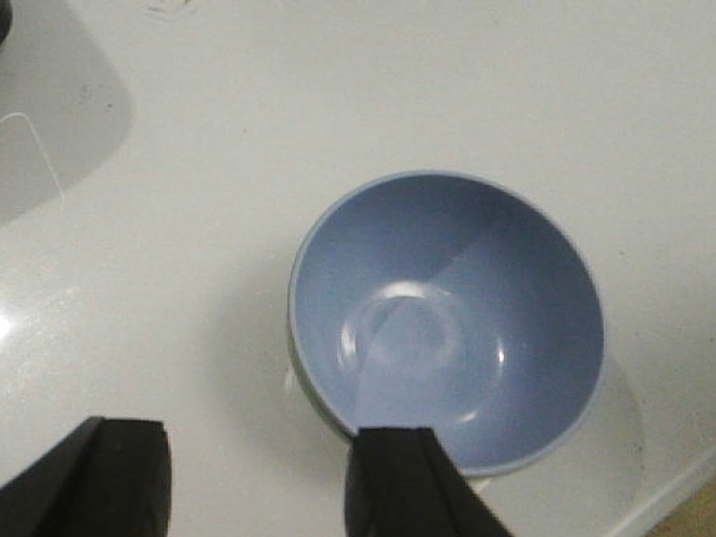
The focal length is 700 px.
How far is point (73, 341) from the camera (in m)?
0.363
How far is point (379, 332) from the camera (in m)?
0.342
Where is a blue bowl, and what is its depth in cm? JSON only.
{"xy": [446, 314], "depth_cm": 34.6}
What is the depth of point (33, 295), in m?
0.374
